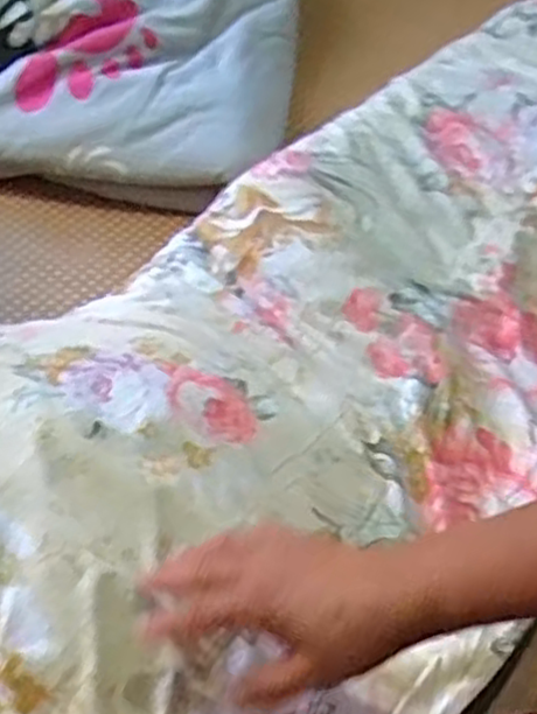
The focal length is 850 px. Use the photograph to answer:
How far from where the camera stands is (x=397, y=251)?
0.866m

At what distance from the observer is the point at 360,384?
0.754 metres

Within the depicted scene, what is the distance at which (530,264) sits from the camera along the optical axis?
2.896 feet

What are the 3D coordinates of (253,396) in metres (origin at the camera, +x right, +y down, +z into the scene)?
(-0.013, 0.032, 0.696)

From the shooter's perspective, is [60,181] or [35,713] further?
[60,181]

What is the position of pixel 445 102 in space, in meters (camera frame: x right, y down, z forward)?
(0.203, -0.296, 1.031)

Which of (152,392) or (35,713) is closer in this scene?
(35,713)

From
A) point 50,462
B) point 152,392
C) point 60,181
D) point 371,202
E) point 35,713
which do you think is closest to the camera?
point 35,713

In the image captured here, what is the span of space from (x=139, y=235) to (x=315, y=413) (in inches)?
15.70

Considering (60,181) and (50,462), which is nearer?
(50,462)

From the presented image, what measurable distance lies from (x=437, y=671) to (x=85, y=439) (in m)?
0.285

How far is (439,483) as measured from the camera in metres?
0.710

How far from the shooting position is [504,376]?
2.620ft

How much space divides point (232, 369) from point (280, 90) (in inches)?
20.09

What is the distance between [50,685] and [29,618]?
0.136ft

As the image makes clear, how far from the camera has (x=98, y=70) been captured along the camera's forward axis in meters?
1.034

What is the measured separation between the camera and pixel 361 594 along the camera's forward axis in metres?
0.438

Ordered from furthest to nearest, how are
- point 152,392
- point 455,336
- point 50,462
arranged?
point 455,336 → point 152,392 → point 50,462

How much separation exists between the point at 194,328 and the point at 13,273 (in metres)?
0.323

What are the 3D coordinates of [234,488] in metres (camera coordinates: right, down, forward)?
(-0.025, 0.095, 0.609)

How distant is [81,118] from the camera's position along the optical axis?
0.982 meters

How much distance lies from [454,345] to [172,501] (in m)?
0.342

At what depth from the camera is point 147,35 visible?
1.081 metres
